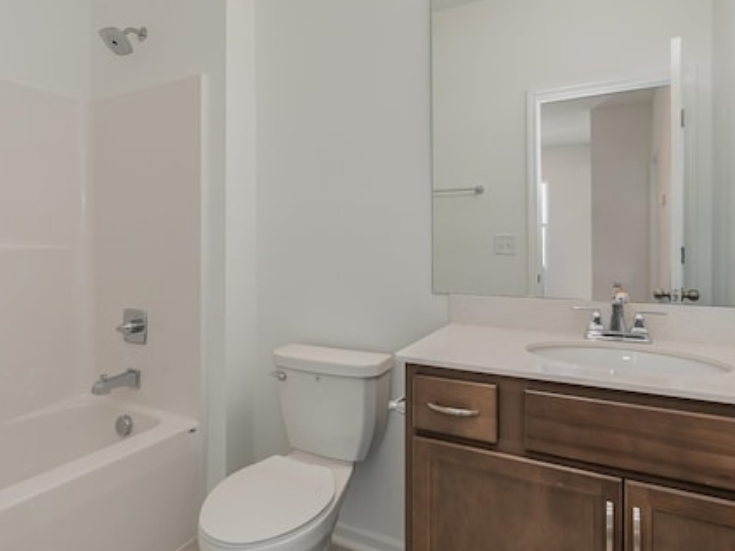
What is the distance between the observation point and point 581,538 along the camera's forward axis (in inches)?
45.8

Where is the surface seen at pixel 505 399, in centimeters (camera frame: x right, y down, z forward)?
(30, 28, 122)

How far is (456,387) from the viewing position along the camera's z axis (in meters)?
1.25

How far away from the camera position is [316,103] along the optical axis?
76.0 inches

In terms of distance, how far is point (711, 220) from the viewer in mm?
1492

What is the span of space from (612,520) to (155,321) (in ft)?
5.67

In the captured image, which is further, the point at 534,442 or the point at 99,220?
the point at 99,220

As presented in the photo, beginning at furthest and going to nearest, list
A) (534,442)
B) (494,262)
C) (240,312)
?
1. (240,312)
2. (494,262)
3. (534,442)

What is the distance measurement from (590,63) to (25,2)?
2.28 metres

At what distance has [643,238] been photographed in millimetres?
1574

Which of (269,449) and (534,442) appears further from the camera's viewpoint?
(269,449)

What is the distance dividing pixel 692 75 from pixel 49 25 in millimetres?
2498

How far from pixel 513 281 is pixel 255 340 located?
3.52ft

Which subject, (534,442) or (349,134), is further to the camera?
(349,134)

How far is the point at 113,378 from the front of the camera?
203 centimetres

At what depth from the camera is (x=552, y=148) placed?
5.39 ft

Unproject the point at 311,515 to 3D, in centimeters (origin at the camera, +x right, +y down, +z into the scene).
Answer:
(-16, 65, 140)

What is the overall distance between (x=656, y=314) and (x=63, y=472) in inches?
71.6

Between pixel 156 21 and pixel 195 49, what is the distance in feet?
0.94

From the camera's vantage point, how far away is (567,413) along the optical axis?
1157 millimetres

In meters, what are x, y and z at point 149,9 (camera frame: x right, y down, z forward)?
(-0.98, -1.20, 2.05)

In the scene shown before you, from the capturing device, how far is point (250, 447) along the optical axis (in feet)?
6.99

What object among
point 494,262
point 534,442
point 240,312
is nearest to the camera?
point 534,442
